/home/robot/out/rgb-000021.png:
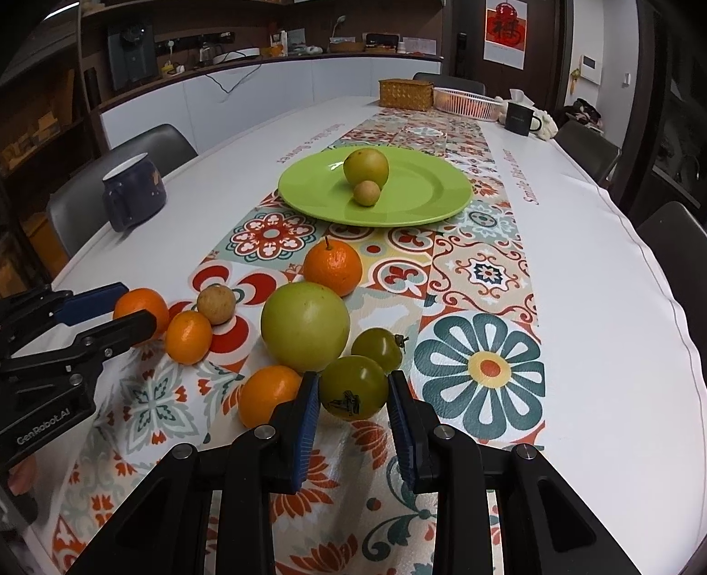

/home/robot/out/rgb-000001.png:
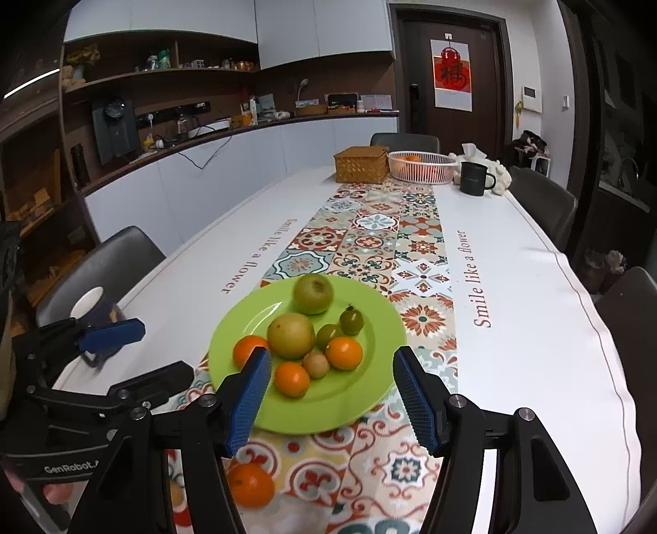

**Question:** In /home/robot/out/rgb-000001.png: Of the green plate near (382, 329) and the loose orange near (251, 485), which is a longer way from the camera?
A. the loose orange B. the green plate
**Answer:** B.

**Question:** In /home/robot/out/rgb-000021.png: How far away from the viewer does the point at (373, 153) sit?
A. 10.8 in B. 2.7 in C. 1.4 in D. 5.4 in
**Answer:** A.

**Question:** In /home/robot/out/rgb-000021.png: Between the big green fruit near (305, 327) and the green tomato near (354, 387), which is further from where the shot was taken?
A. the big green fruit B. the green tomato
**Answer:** A.

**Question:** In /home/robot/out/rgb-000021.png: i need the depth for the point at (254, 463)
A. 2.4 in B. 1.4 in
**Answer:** A.

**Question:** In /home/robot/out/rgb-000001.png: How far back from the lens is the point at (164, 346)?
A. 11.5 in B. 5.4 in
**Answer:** A.

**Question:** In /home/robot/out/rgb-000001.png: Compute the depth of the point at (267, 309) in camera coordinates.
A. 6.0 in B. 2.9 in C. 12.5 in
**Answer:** C.

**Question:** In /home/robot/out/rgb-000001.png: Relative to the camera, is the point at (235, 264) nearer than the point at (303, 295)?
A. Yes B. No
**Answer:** B.

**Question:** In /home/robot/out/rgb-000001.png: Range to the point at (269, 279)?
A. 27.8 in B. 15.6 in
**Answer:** B.

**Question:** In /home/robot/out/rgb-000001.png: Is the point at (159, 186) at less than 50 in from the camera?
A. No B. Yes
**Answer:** B.

